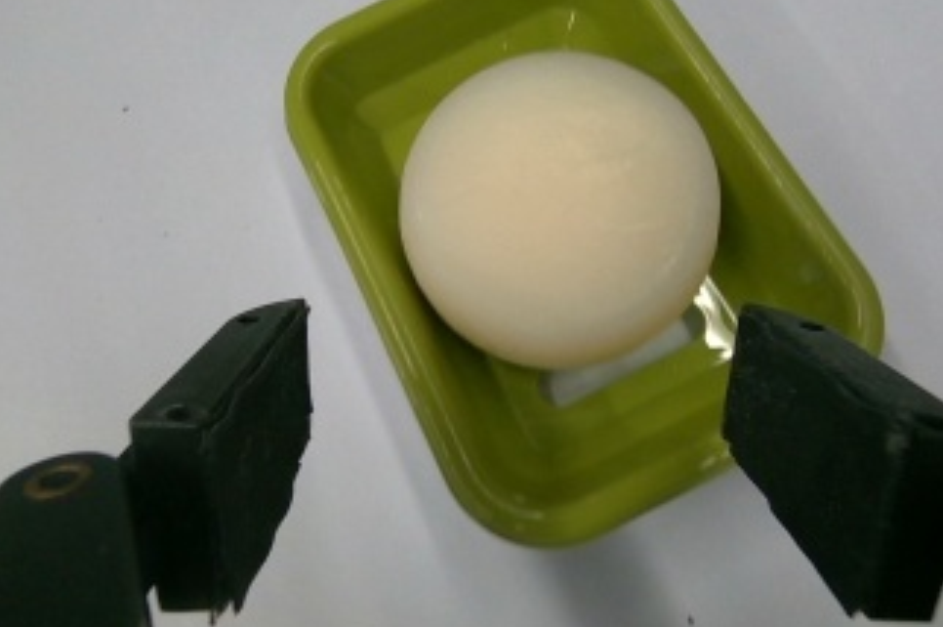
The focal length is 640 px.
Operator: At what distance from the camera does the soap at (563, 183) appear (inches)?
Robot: 4.9 in.
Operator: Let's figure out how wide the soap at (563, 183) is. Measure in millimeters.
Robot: 64 mm.
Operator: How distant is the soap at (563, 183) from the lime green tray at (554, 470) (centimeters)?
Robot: 6.4 cm.
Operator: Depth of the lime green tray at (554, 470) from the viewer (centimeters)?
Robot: 14.3 cm.
